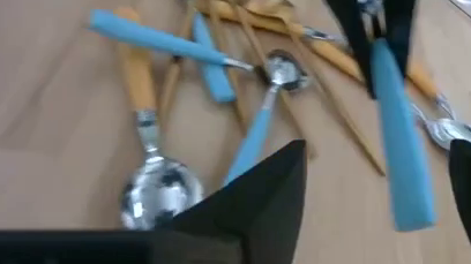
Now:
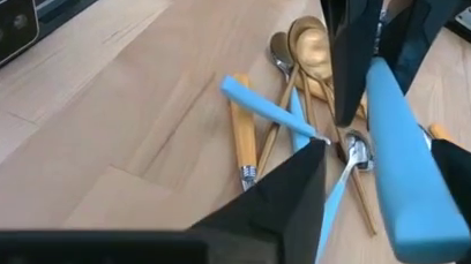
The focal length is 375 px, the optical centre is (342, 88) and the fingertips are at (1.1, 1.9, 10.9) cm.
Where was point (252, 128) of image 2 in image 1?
[147, 67]
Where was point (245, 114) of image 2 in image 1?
[138, 54]
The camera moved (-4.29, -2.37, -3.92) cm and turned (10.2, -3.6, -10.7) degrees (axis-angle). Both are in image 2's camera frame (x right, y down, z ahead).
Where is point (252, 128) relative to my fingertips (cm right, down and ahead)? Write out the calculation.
In image 1: (147, 67)
Lens distortion: small
With the camera's turn undone = (147, 67) rotated by (-10.2, 3.6, 10.7) degrees = (177, 101)
Shift in x = 177 - 252 = -75 px
Pixels from centre = 177 - 342 = -165 px
Depth = (focal length * move right - pixels from centre * move ahead) / shift = (375 * (-4.29) - (-165) * (-3.92)) / (-75) = (-1608.75 - 646.8) / (-75) = -2255.55 / (-75) = 30.1 cm
Right of the camera = (x - centre x) * depth / focal length = (252 - 342) * 30.1 / 375 = -7.2 cm
Down from the camera = (y - centre y) * depth / focal length = (128 - 88) * 30.1 / 375 = 3.2 cm
Offset = (right, down, depth) - fingertips = (-7.2, 3.2, 30.1) - (1.1, 1.9, 10.9) = (-8.3, 1.3, 19.2) cm
Would closing now pinch that exact spot? no
